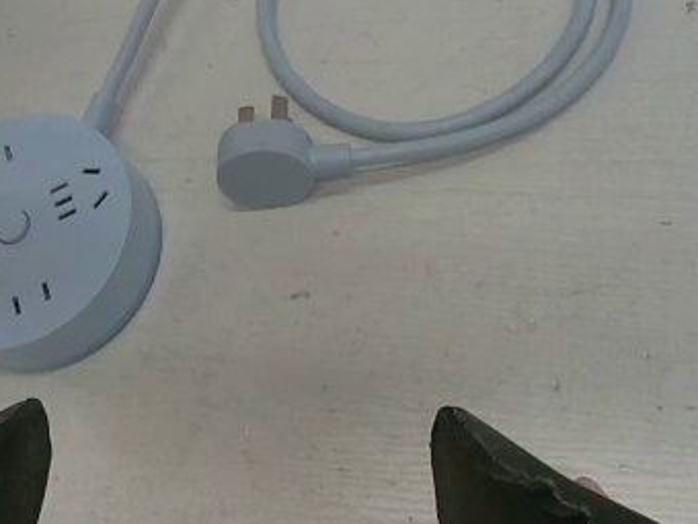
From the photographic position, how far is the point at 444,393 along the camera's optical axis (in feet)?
0.915

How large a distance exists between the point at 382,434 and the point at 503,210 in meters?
0.093

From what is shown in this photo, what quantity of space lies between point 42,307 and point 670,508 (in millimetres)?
223

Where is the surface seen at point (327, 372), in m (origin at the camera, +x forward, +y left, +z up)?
(0.288, 0.008, -0.040)

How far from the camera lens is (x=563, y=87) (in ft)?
1.018

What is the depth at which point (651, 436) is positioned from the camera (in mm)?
262

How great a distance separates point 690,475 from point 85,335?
0.213 m

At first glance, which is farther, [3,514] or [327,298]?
[327,298]

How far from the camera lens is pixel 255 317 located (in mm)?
302

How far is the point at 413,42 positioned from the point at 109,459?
0.669 feet

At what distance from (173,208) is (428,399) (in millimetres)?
130

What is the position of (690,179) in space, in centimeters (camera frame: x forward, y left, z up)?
(29.5, -11.8, 2.8)

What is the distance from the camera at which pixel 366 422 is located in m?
0.279

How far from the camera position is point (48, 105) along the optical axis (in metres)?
0.359

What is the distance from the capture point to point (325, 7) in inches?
13.87

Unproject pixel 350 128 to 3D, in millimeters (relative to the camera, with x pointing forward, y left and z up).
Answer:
(326, 0, 52)

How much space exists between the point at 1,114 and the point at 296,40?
0.460 feet

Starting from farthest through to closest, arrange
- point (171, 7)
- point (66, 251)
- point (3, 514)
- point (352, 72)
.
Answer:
point (171, 7) > point (352, 72) > point (66, 251) > point (3, 514)

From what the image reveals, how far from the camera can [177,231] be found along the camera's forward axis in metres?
0.322

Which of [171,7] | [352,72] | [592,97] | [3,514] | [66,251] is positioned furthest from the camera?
[171,7]

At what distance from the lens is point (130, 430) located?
0.958 ft

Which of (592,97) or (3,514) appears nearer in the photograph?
(3,514)

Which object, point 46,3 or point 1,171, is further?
point 46,3
